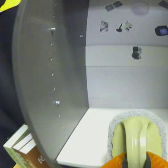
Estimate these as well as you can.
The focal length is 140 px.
Which has the larger distance to the camera, the spot at pixel (125,48) or the spot at pixel (55,73)?
Answer: spot at pixel (125,48)
Which has the larger distance to the camera, the spot at pixel (139,17) or the spot at pixel (22,133)?
Answer: spot at pixel (22,133)
i need the depth for the spot at pixel (117,27)
I need it in cm. Just the number.
Answer: 42.0
